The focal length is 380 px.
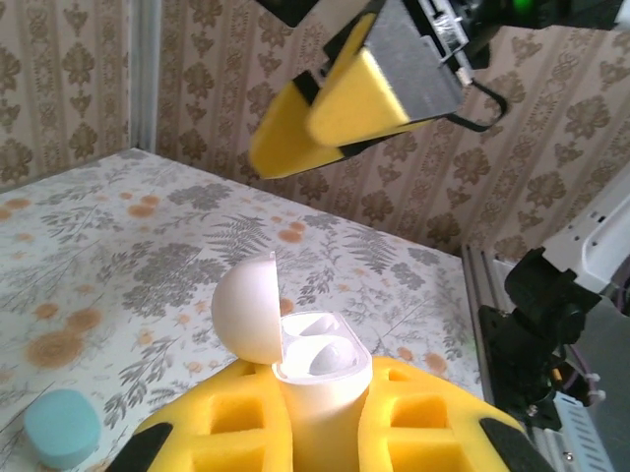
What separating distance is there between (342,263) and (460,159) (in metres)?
0.310

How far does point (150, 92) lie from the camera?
2.619 ft

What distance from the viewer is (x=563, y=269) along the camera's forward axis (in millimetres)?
411

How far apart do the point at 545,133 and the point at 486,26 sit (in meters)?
0.505

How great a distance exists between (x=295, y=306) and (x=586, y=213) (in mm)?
350

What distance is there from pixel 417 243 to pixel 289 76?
421mm

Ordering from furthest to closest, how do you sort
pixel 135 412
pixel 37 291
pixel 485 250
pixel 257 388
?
pixel 485 250 > pixel 37 291 > pixel 135 412 > pixel 257 388

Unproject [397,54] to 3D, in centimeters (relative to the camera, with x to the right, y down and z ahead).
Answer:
(3.2, -7.5, 15.7)

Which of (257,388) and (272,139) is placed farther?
(272,139)

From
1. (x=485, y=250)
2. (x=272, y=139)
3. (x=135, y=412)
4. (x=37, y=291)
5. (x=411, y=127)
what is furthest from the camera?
(x=485, y=250)

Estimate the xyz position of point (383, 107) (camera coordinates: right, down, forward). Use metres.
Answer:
(0.026, -0.052, 0.155)

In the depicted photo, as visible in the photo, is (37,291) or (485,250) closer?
(37,291)

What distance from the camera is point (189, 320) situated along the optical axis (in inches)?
17.02

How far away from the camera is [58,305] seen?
0.404m

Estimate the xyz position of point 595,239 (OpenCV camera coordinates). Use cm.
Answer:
(28.7, 0.3, 39.4)

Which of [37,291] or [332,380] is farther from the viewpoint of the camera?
[37,291]

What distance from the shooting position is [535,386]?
0.449 metres

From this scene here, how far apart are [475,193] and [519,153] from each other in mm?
101

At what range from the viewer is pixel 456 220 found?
2.508 ft

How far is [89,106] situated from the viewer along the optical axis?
0.701m

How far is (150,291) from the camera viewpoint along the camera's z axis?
0.454m

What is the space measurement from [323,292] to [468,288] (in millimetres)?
266

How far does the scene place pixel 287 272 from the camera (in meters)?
0.555
